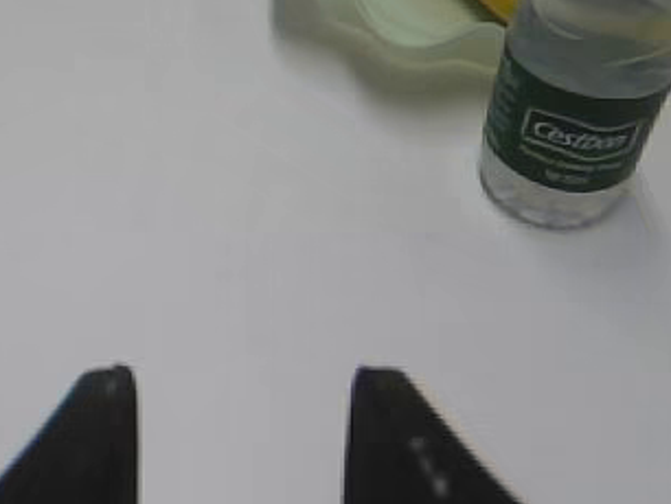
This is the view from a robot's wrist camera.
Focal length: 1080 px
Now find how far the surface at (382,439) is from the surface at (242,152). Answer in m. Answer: 0.384 m
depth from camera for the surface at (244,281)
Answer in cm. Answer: 43.4 cm
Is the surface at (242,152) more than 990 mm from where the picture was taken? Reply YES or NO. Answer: NO
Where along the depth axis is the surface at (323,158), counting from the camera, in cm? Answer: 47.9 cm
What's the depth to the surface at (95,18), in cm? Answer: 52.5 cm
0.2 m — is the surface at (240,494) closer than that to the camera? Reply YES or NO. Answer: NO
